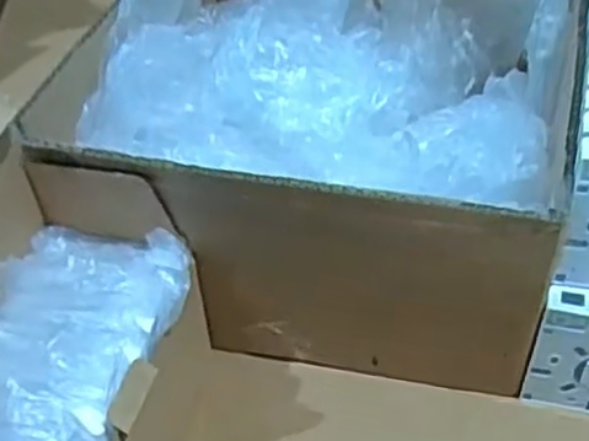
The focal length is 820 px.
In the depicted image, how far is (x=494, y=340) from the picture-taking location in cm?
45.8

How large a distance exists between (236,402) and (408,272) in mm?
136

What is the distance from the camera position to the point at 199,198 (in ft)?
1.495

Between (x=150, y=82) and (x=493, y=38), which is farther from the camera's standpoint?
(x=493, y=38)

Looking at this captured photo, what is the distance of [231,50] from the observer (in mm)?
534

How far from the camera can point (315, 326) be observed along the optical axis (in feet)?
1.664

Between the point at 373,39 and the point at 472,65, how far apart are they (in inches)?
4.84

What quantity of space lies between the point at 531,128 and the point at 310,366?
0.684 ft

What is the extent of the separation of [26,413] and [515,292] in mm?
254

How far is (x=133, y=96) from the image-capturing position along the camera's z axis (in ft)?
1.660

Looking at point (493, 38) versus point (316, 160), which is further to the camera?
point (493, 38)

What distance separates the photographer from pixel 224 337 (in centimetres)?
52.3

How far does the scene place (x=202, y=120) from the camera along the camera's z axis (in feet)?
1.715

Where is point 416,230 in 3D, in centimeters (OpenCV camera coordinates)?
(6.5, 0.6, 43.8)

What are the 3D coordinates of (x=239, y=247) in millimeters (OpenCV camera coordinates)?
(-32, 16, 479)

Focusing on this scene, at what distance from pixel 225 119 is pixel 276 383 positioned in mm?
169

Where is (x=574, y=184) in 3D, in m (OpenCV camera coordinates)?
(0.143, -0.018, 0.415)

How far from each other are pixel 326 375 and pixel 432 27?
298mm

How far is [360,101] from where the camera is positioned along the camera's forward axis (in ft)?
1.714

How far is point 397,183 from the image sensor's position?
0.512 m
